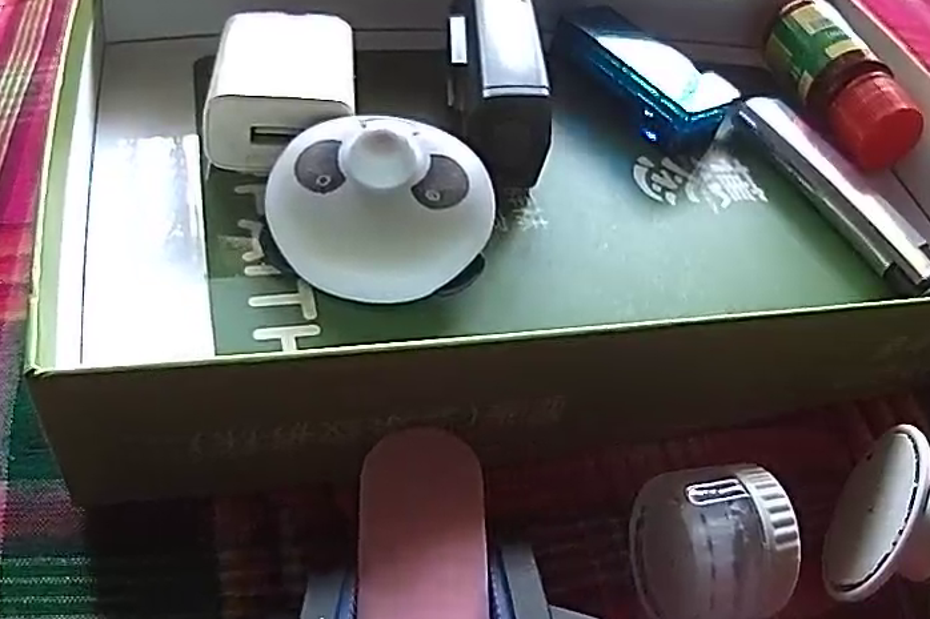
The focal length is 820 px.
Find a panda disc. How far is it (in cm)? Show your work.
Pixel: (384, 206)
Edges: (263, 202), (494, 218)
Apparent size = √((494 - 263)² + (218 - 202)²) = 232 px
True size ≈ 4.6 cm
Depth = focal length · true size / apparent size = 820 · 4.6 / 232 = 16.3 cm
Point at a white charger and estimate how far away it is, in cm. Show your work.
Pixel: (280, 87)
Edges: (207, 91), (355, 99)
Apparent size = √((355 - 207)² + (99 - 91)²) = 148 px
True size ≈ 3.2 cm
Depth = focal length · true size / apparent size = 820 · 3.2 / 148 = 17.7 cm
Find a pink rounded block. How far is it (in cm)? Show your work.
Pixel: (420, 539)
Edges: (357, 597), (489, 597)
Apparent size = 489 - 357 = 132 px
True size ≈ 1.7 cm
Depth = focal length · true size / apparent size = 820 · 1.7 / 132 = 10.6 cm
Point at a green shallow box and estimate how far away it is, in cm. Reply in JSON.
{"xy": [550, 413], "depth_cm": 13.3}
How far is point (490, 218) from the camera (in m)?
0.163
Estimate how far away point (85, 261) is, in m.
0.158
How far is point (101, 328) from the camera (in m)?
0.147
